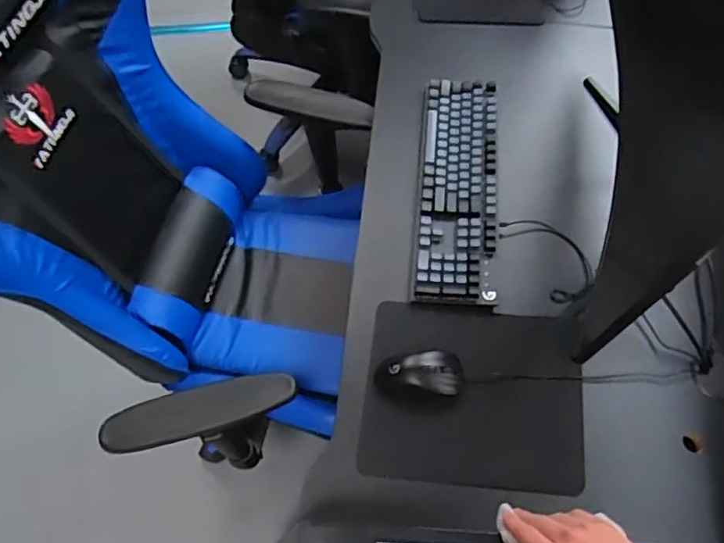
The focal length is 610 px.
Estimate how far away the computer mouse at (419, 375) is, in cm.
83.7
